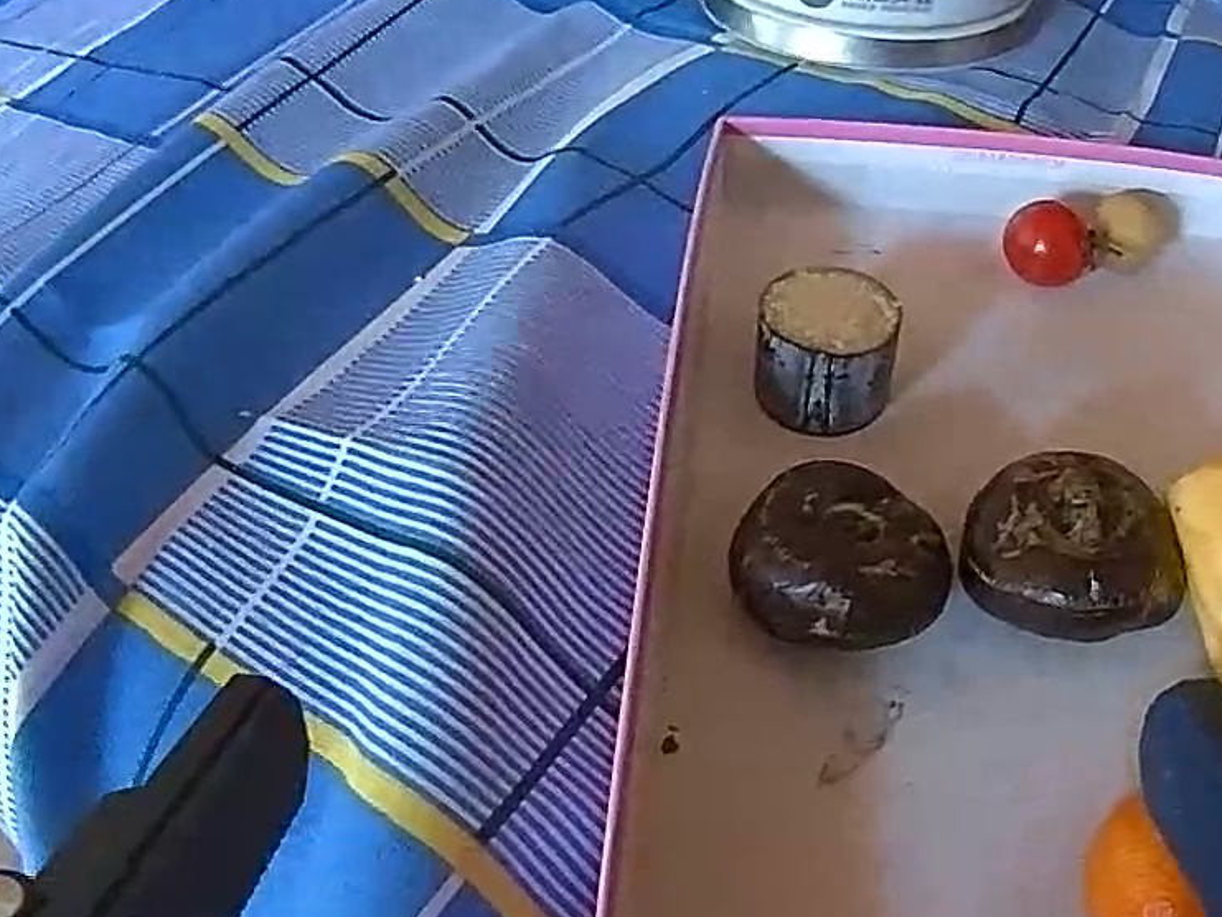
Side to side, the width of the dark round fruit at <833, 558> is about 4.2 centimeters.
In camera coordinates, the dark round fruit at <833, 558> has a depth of 19.3 centimeters.
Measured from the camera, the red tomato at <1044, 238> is 27.8 centimeters away.
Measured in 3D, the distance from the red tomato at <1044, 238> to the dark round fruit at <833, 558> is 13.4 centimeters.
